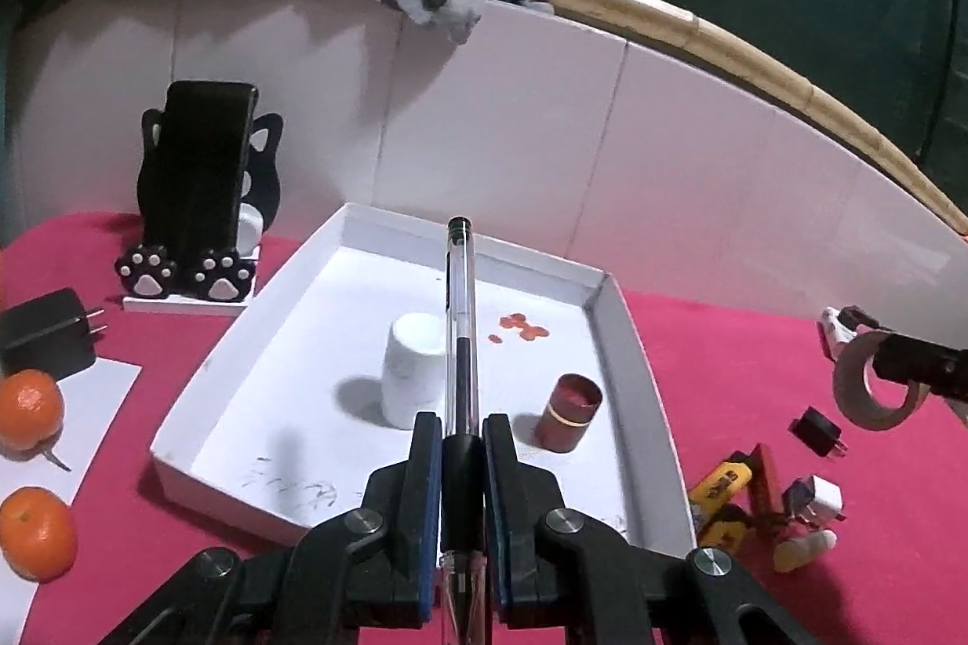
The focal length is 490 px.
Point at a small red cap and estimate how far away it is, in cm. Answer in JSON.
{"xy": [570, 412], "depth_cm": 26.1}
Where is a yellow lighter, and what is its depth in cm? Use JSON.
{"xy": [721, 486], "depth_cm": 26.3}
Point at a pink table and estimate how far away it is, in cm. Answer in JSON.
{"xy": [738, 364], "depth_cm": 42.1}
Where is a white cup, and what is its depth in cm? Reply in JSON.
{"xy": [413, 367], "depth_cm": 24.2}
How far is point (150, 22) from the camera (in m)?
0.294
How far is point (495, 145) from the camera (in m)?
0.405
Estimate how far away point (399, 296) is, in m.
0.386
